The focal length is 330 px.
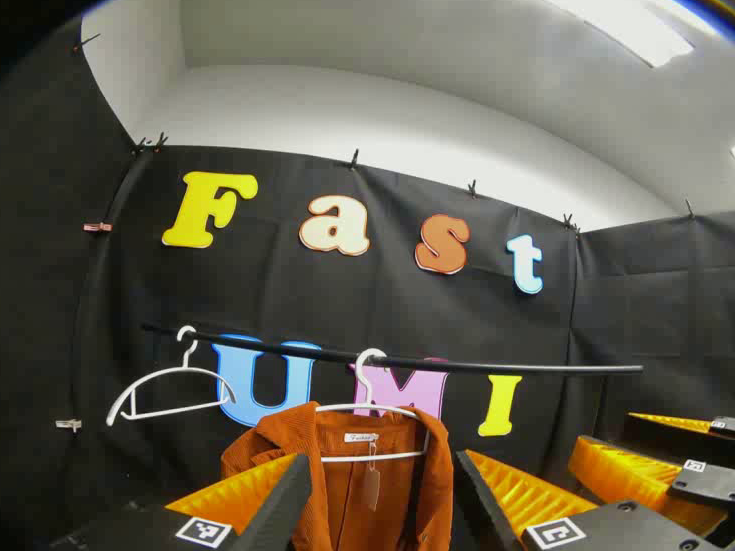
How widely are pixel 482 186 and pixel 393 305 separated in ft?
2.53

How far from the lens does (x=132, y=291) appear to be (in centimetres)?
84.3

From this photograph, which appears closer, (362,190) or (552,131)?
(362,190)

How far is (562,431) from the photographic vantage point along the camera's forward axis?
929 millimetres

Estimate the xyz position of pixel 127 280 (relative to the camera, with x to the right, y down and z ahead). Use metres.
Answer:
(-0.801, -0.006, 0.849)

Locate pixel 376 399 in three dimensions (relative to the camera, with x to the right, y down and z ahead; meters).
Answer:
(0.026, 0.427, 0.903)

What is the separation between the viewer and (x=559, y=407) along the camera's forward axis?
1.00 metres

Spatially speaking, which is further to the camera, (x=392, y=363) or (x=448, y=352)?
(x=448, y=352)

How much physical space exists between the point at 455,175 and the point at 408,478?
1.29 meters

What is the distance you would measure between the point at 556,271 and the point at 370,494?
3.845 feet

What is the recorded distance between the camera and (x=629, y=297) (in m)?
0.81

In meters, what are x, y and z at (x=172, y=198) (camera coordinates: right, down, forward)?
(-0.696, -0.332, 0.964)

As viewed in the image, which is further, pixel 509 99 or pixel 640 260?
pixel 509 99

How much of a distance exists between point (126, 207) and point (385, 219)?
0.98m

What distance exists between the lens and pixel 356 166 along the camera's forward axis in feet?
3.83

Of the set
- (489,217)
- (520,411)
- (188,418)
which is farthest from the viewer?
(489,217)

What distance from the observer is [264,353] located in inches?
34.82

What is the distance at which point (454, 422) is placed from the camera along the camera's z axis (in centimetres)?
94.3

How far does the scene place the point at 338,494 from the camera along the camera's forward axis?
1.270ft

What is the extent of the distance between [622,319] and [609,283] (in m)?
0.17

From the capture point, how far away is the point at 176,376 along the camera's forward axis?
0.80 m

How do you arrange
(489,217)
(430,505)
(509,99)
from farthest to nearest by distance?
(509,99), (489,217), (430,505)

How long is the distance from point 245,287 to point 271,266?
112 millimetres
